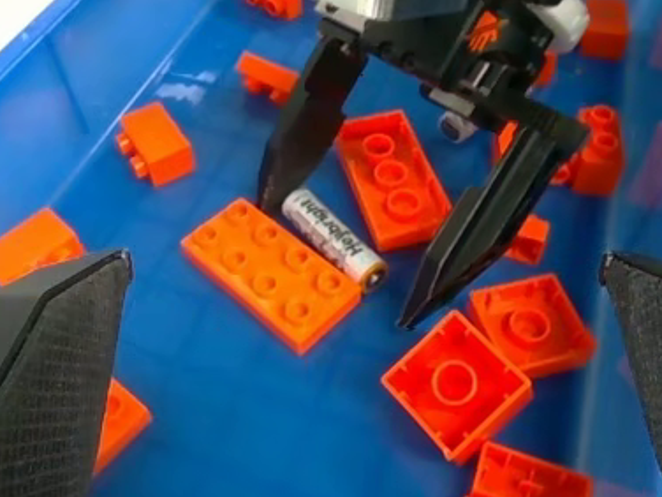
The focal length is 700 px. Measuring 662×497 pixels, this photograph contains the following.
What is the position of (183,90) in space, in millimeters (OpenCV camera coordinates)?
(-63, -67, 291)

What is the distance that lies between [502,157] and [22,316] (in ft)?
0.505

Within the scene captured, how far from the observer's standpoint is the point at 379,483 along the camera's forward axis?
19.2cm

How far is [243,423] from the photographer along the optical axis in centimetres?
20.2

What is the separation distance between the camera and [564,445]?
197 mm

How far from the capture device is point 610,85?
0.961ft

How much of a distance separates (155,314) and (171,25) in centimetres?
14.4

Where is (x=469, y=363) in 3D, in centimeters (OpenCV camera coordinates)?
(3.8, 3.2, 19.6)

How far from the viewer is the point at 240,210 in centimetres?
24.1

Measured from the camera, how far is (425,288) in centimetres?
20.4

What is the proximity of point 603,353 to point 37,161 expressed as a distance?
196mm

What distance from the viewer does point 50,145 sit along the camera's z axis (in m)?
0.243

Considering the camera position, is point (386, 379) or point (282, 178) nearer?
point (386, 379)

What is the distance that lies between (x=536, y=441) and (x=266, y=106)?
0.545ft

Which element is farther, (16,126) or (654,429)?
(16,126)

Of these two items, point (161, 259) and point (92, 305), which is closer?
point (92, 305)

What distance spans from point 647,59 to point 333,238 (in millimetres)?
149

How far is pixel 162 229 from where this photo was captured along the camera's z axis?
24.6cm

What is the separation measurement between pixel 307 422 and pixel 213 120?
0.135 meters

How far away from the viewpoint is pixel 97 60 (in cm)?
25.9

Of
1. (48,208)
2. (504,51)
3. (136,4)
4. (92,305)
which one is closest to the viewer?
(92,305)

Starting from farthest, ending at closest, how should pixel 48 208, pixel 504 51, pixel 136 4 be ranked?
pixel 136 4 > pixel 48 208 > pixel 504 51

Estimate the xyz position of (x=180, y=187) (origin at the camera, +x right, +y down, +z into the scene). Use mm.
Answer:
(-57, -23, 258)
